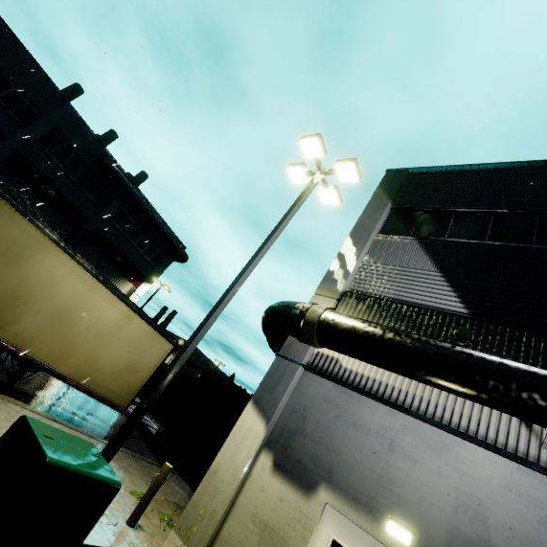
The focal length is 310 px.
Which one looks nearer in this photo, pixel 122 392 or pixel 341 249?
pixel 122 392

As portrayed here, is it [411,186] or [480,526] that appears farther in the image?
[411,186]

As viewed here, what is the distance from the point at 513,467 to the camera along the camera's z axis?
20.1 feet

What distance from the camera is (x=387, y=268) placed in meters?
10.6

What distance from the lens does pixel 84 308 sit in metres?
8.97

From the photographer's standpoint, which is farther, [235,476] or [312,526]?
[235,476]

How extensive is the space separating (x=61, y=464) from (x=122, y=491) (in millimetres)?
4613

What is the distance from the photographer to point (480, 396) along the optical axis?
5999 mm

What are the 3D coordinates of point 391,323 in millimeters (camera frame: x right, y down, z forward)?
(3496, 1453, 9162)

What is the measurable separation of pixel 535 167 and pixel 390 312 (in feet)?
25.7

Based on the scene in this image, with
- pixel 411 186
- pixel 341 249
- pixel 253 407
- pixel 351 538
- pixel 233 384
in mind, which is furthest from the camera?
pixel 233 384

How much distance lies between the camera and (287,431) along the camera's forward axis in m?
8.30

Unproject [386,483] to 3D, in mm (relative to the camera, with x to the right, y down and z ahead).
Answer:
(2420, 4463, 6753)

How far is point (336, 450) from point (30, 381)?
1184 centimetres

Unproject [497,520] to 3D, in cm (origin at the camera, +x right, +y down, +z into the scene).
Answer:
(406, 445, 576)

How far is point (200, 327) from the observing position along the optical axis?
6883 millimetres

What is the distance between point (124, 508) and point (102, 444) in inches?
146

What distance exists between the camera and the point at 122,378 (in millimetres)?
10219

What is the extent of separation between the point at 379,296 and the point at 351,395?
330 cm

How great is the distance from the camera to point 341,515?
22.2 feet

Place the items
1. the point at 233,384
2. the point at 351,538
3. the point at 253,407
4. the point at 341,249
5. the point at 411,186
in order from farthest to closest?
the point at 233,384 → the point at 411,186 → the point at 341,249 → the point at 253,407 → the point at 351,538

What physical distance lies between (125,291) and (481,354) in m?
31.5

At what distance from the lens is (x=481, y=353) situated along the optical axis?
6.25 metres
